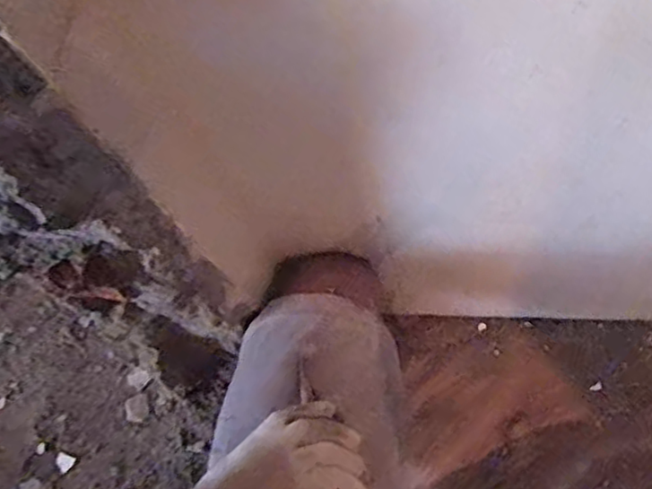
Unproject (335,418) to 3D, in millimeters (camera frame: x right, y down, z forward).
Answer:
(10, 156, 598)

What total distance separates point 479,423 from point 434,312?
16.2cm

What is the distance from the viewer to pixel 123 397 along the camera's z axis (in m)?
0.93

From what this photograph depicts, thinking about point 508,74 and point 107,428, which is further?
point 107,428

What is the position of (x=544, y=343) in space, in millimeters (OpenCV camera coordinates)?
(306, 138, 898)

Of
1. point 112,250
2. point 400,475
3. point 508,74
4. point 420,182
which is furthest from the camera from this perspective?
point 400,475

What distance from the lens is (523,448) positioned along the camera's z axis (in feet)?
2.77

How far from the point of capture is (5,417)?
3.108 ft

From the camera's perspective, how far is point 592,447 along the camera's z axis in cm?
82.4

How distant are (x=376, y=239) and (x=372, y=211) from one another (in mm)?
55

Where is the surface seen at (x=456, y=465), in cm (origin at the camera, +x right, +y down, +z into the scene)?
(17.0, 29.0, 84.9)

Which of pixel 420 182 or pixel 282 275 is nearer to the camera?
pixel 420 182

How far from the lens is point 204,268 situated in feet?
1.99

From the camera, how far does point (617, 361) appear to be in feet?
2.83

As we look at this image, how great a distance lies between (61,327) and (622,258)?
0.75 metres

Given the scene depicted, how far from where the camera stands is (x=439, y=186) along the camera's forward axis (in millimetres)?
614

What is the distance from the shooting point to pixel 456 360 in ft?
2.98

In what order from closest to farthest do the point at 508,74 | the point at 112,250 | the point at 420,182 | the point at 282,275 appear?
the point at 508,74, the point at 112,250, the point at 420,182, the point at 282,275

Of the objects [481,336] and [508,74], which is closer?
[508,74]

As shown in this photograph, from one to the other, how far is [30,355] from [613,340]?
0.80 meters

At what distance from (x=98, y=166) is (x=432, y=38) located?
0.22 meters

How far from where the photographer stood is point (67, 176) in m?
0.42

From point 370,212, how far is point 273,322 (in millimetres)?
148
